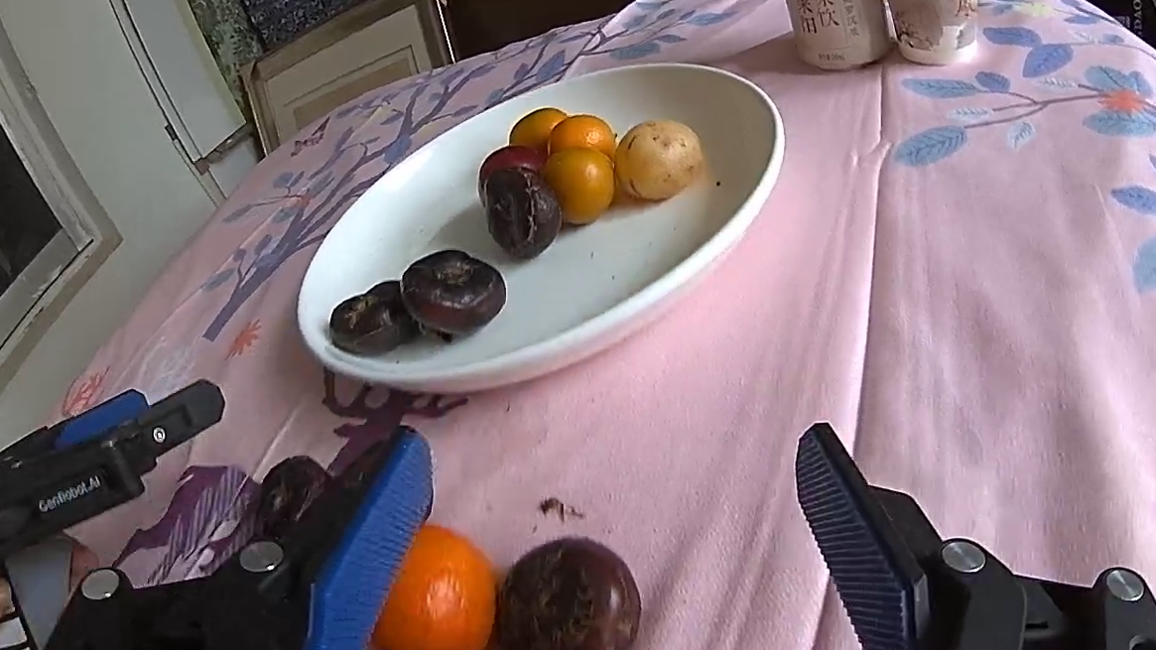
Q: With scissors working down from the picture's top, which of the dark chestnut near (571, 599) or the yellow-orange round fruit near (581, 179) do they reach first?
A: the yellow-orange round fruit
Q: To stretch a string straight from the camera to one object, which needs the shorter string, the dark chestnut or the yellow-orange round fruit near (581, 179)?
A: the dark chestnut
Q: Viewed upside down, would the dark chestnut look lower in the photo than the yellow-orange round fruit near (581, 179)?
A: no
